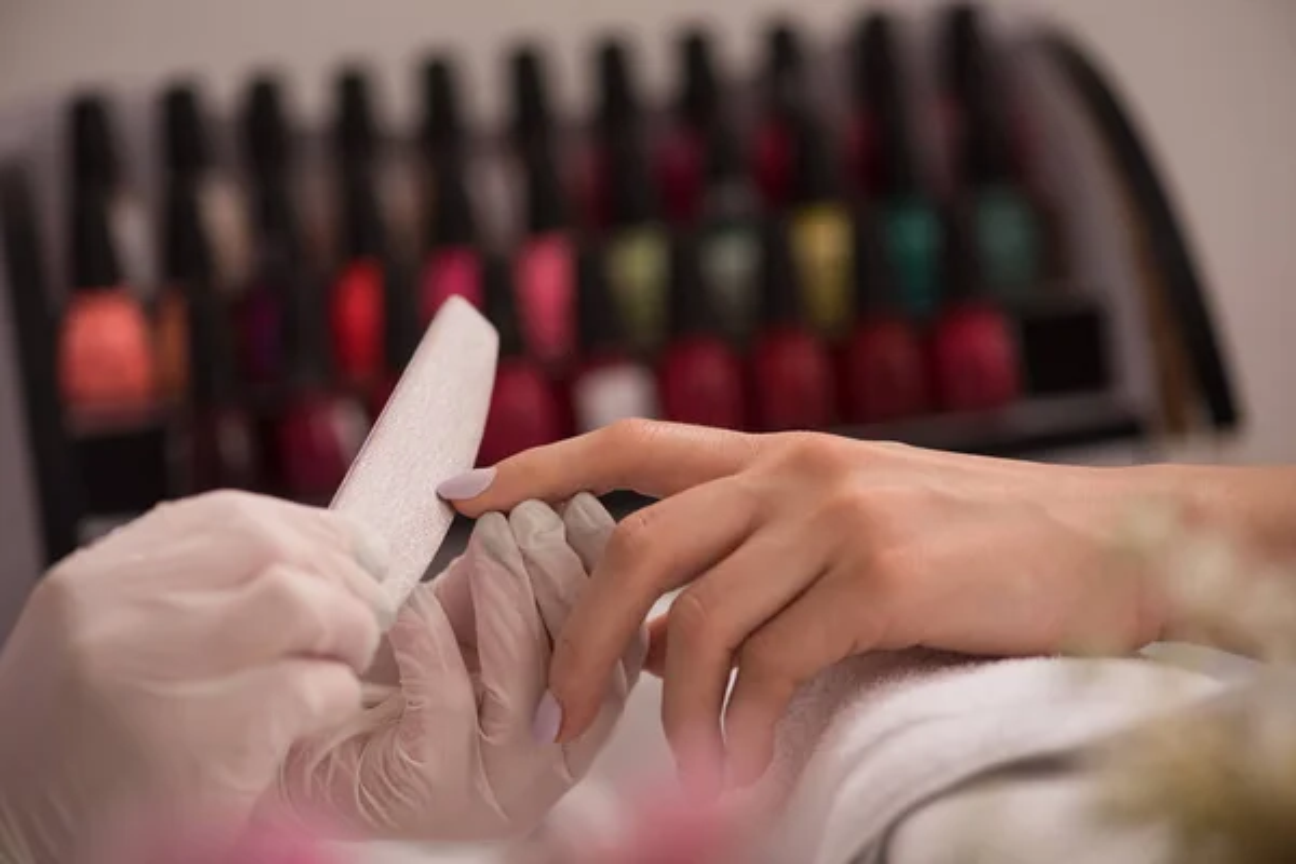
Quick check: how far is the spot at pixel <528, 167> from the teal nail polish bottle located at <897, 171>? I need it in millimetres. Looks like 111mm.
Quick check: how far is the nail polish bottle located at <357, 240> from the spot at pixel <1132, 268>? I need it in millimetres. Looks like 230mm.
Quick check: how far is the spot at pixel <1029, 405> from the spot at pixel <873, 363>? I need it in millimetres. Looks like 55mm.
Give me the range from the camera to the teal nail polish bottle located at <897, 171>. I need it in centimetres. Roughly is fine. Depth: 60cm.
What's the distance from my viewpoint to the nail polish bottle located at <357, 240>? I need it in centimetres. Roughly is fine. About 58cm from the camera.
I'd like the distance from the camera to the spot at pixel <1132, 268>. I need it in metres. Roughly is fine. Roughly 0.60m from the viewpoint.
